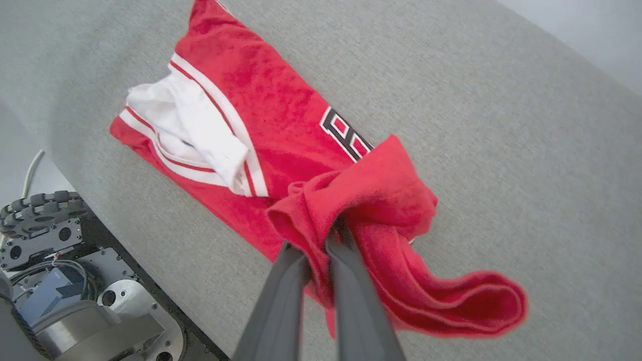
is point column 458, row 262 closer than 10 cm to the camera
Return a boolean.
False
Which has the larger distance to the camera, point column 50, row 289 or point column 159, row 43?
Point column 50, row 289.
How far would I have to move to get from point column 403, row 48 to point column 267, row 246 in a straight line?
23.6 cm.
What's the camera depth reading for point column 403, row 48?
25.3 cm.
